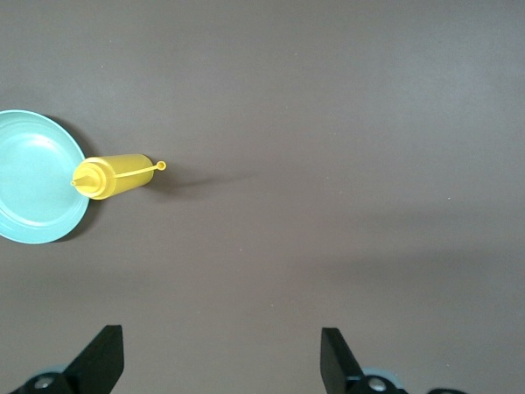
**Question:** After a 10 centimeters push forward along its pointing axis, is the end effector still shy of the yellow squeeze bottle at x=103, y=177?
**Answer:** yes

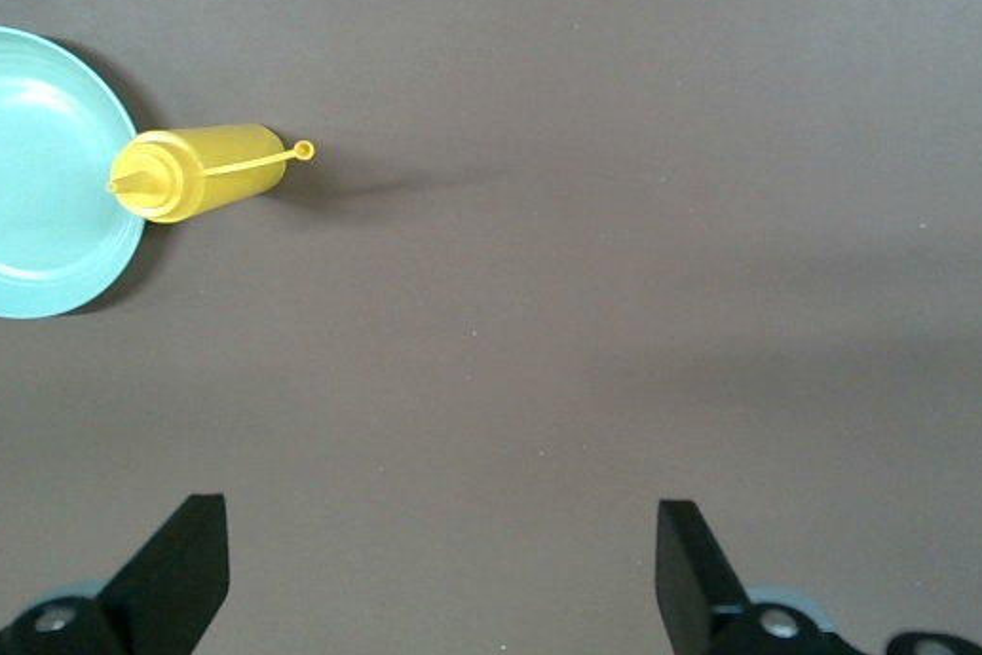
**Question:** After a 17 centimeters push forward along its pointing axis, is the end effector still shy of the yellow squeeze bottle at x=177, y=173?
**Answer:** yes

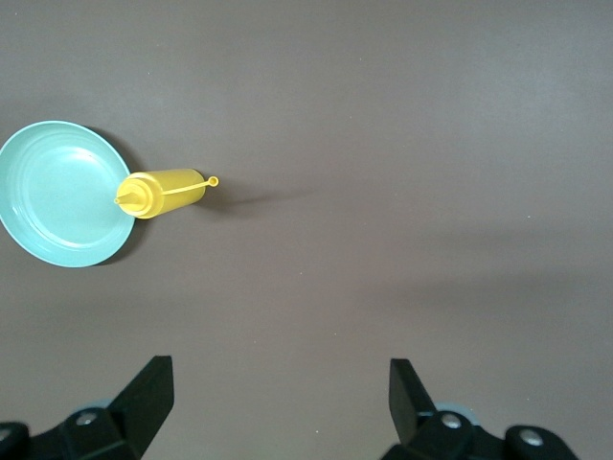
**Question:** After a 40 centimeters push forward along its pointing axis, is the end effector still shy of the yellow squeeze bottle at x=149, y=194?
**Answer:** no

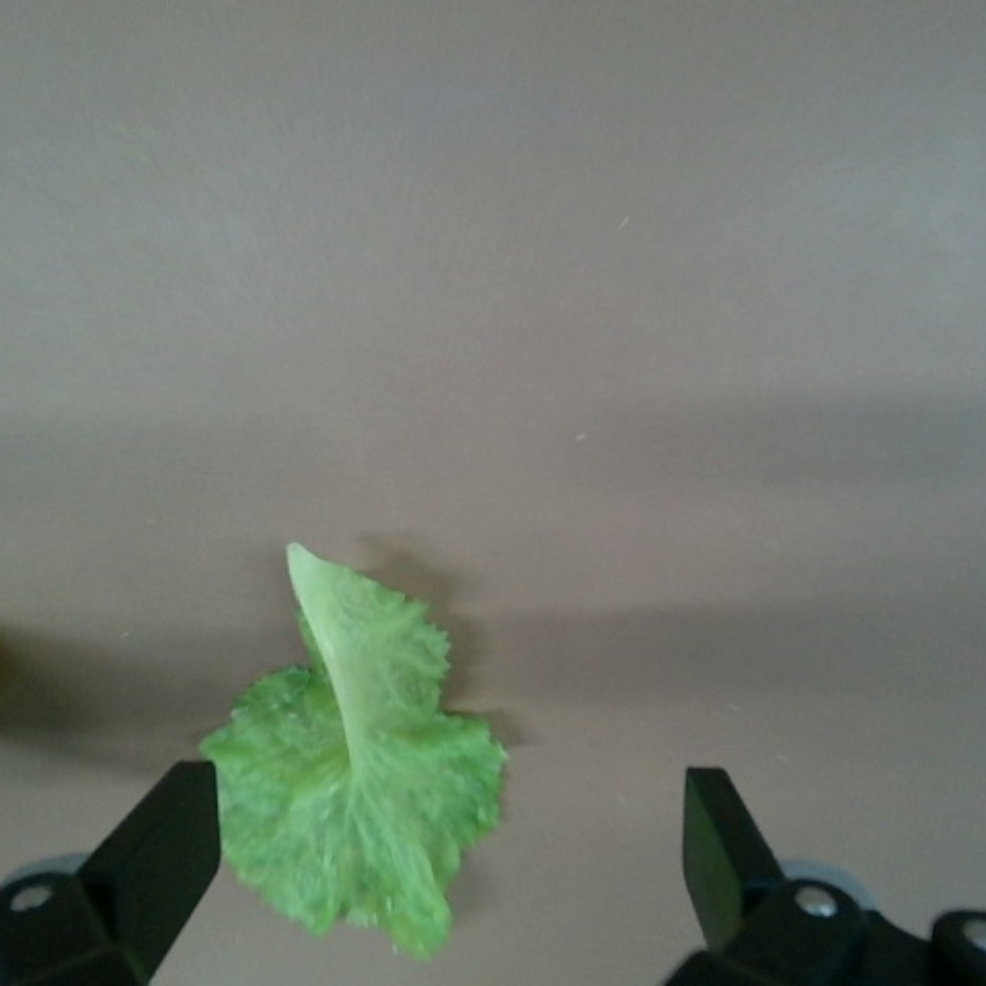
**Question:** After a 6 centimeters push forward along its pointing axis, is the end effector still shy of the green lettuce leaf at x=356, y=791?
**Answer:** yes

